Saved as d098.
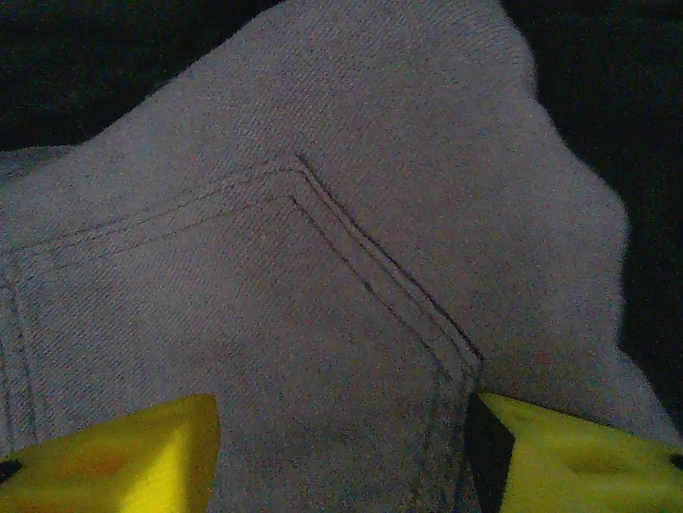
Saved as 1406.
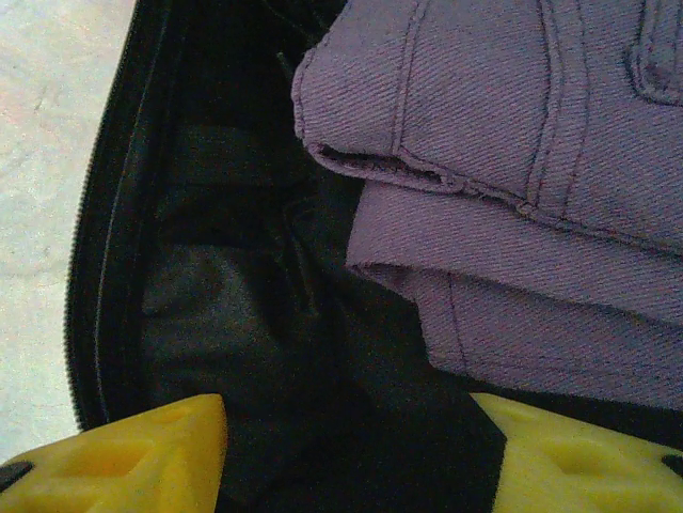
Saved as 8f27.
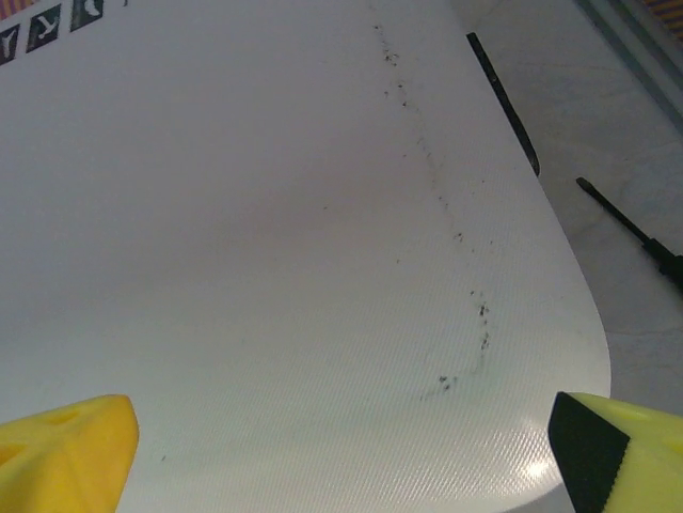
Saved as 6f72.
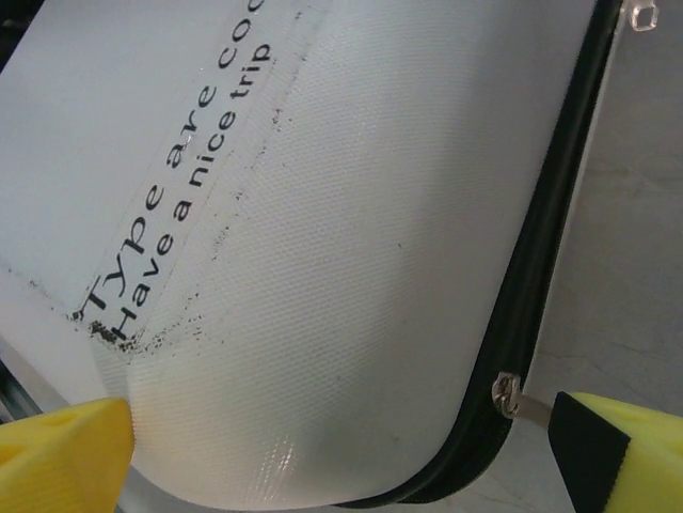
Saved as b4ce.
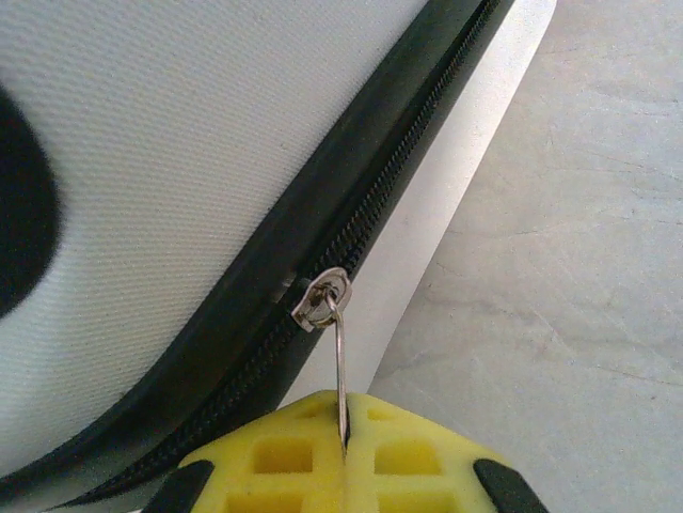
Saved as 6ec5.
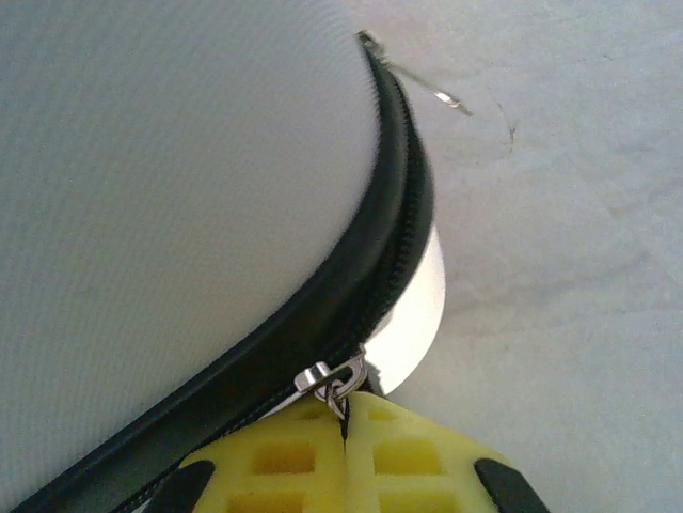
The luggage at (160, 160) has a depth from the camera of 0.058 meters.
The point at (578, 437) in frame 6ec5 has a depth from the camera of 0.143 meters.
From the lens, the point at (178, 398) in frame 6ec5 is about 0.073 meters away.
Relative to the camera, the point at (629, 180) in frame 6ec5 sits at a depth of 0.178 meters.
